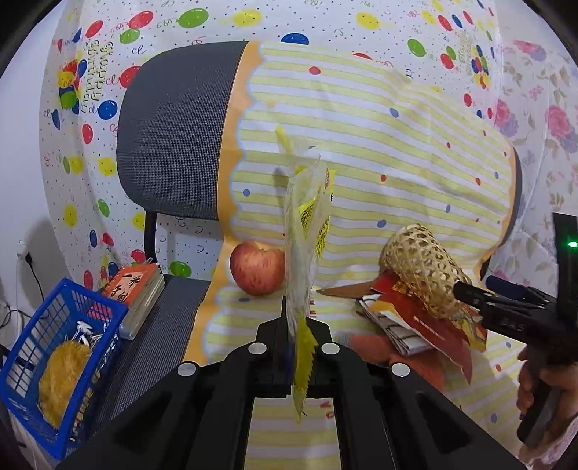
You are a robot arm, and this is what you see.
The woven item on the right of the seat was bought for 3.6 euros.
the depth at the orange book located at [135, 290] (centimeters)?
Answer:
21.4 cm
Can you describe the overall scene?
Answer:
A chair is draped with a striped cloth, with several items resting on its seat. Fabric with colourful dots hangs behind it, and a plastic basket stands to the left. Black gripper parts reach into the view from the bottom.
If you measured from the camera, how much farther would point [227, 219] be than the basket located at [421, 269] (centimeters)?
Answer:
5.8 cm
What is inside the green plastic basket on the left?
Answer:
The basket is blue; it holds something brown and fuzzy.
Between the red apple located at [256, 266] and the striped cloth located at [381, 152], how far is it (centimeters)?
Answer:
21.7 cm
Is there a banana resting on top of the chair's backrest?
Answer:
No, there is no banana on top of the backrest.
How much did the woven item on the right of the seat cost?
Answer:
It cost 3.6 euros.
